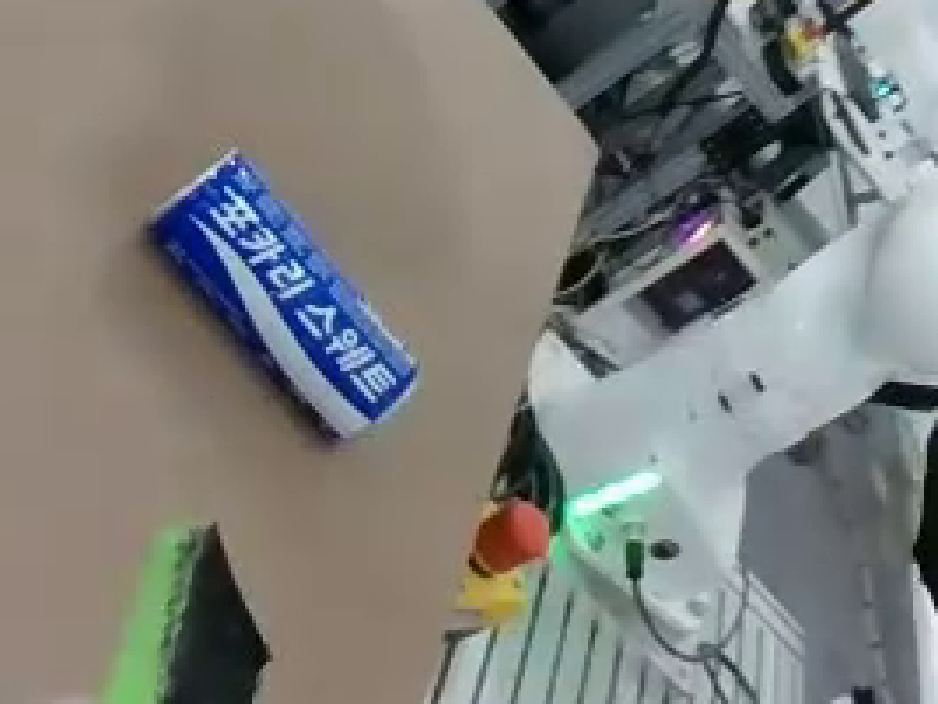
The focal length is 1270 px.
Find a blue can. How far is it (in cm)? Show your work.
Position in the image: (232, 239)
Endpoints: (190, 187), (382, 419)
Apparent size = √((382 − 190)² + (419 − 187)²) = 301 px
True size ≈ 13.0 cm
Distance = focal length × true size / apparent size = 1270 × 13.0 / 301 = 54.9 cm
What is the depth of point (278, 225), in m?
0.544
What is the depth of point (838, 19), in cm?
308.5
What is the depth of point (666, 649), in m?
0.942
